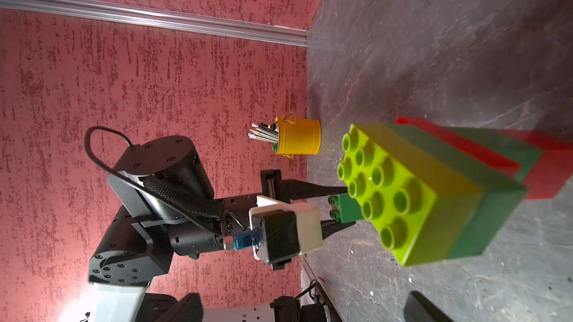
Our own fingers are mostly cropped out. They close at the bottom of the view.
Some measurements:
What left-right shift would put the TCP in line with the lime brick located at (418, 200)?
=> 0.038 metres right.
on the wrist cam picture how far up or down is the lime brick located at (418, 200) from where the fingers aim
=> 0.052 metres up.
